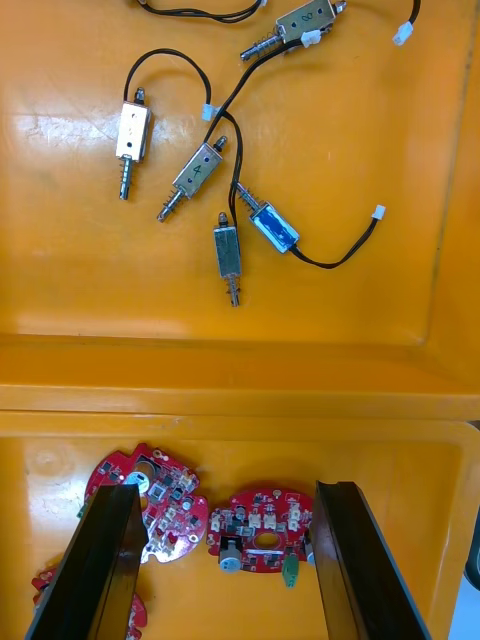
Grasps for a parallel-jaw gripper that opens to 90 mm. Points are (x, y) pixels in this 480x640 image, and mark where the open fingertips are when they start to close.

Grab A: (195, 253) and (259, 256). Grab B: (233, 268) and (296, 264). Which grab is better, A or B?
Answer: A

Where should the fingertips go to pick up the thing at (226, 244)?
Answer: [[200, 261], [256, 257]]

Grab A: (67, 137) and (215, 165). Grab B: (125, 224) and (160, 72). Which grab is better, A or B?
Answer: B

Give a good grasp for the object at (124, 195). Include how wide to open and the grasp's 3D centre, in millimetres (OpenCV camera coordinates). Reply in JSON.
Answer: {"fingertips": [[103, 142], [164, 155]], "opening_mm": 36, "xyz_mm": [-56, -94, 229]}

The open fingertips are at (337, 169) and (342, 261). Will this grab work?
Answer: No

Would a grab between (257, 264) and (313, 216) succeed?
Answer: Yes

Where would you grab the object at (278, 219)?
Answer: [[267, 175], [272, 268]]

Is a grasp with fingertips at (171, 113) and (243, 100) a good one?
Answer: Yes

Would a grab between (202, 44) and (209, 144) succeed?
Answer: No

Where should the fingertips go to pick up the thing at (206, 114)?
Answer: [[181, 98], [229, 84]]

